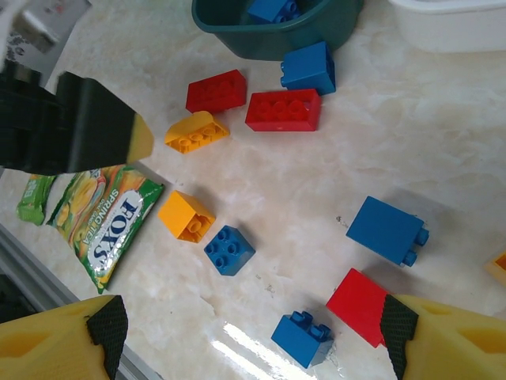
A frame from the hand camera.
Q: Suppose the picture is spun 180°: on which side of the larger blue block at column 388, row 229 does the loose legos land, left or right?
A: right
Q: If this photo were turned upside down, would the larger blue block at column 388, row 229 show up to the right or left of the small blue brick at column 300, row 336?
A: left
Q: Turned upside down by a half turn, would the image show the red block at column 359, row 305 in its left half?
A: yes
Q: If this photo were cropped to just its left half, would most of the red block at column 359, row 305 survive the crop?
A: no
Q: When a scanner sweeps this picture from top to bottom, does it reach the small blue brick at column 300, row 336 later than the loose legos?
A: yes
